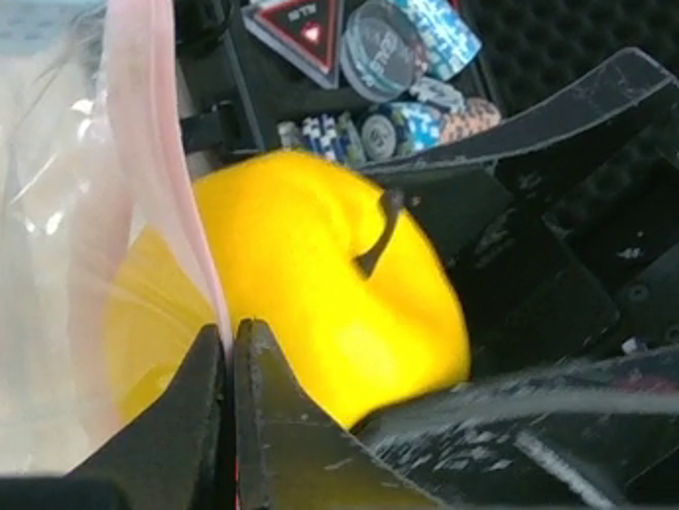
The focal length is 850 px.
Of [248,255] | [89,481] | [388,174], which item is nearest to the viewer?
[89,481]

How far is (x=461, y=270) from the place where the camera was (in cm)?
25.9

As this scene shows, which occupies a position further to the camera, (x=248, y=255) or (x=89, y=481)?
(x=248, y=255)

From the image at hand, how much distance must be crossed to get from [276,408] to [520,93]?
1.728 feet

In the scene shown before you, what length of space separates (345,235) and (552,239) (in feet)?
0.325

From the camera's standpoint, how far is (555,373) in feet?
0.572

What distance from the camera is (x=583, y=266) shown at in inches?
9.55

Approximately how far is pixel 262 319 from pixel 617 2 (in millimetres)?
535

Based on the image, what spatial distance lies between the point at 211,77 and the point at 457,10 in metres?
0.204

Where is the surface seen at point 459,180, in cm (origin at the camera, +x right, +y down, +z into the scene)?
(3.1, -2.0, 23.1)

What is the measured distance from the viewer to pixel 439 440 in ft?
0.538

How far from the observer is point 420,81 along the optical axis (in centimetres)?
53.3

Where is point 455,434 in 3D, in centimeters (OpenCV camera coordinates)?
(2.1, 3.4, 16.5)

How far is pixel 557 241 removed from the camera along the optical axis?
0.817 ft

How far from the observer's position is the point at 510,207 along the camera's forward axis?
0.247 m

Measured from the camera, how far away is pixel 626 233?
9.96 inches

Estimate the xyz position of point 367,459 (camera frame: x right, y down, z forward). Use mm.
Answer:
(3, 21, 90)

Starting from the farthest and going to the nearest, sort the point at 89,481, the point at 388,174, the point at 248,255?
the point at 388,174
the point at 248,255
the point at 89,481

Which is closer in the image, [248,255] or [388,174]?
[248,255]

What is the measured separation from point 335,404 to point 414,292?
31 mm

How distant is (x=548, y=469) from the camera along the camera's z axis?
18.0 cm

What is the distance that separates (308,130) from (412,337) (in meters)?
0.318
